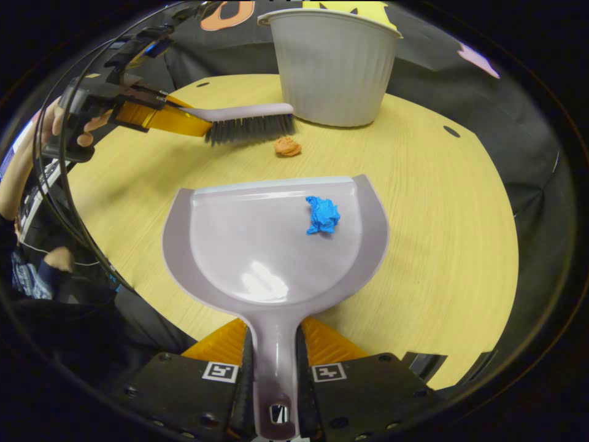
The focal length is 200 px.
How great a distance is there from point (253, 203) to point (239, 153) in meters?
0.092

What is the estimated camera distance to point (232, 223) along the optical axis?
166 millimetres

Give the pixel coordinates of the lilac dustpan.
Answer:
[264,258]

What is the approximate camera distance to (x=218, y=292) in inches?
5.26

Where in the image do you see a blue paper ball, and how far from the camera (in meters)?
(323, 215), 0.147 meters

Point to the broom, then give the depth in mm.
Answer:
[245,121], 209 mm

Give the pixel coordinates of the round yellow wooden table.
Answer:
(448, 202)

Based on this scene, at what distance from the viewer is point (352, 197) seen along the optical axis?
17.6cm

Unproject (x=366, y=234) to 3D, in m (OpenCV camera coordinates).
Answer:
(0.058, 0.011, 0.154)

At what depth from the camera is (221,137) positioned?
8.10 inches

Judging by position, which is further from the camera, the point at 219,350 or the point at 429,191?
the point at 429,191

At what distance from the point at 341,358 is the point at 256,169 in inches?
7.93

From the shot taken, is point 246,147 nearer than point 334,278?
No

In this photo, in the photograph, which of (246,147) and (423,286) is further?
(246,147)

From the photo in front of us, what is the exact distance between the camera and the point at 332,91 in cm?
19.3

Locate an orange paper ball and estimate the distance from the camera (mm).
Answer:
(287,147), 200 mm

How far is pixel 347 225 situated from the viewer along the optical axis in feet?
0.538

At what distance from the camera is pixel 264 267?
0.485 feet

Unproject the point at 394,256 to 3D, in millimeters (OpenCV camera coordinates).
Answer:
(86, 32, 154)

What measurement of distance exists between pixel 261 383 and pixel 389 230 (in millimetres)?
139

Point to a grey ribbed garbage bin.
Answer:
(334, 67)

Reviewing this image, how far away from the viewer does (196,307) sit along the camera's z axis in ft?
0.437

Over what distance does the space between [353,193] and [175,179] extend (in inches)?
7.64
